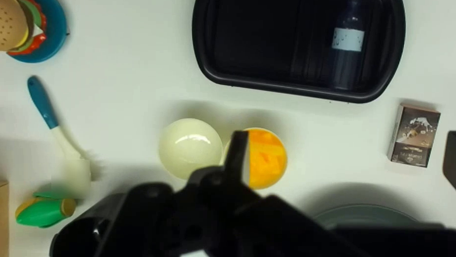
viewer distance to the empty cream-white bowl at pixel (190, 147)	48.4 centimetres
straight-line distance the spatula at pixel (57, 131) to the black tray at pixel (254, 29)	30.4 centimetres
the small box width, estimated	5.1 centimetres
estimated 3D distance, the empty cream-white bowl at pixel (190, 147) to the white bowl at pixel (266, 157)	10.4 centimetres
